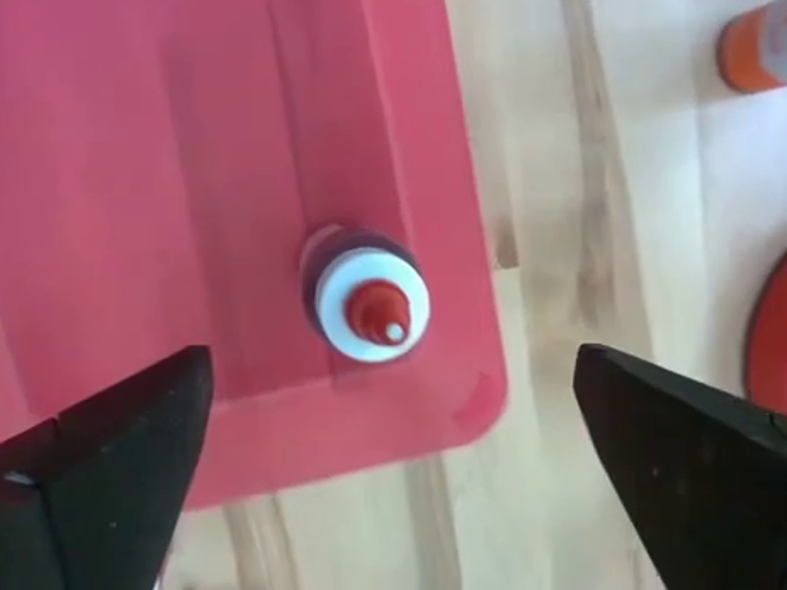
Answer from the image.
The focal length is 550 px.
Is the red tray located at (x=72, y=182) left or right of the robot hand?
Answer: Left, as far as I can tell.
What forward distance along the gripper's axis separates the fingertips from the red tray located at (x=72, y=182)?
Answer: 11.6 cm.
